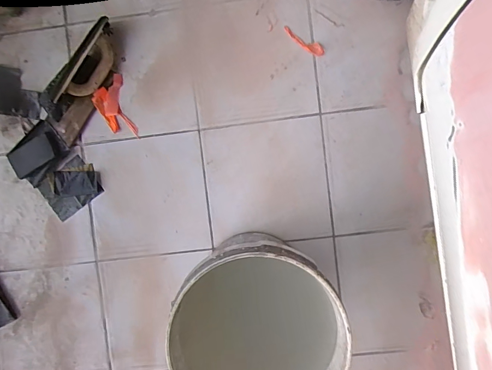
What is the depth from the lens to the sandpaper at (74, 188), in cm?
91.9
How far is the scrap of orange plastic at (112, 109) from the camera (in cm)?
90.4
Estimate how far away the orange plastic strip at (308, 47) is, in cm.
89.0
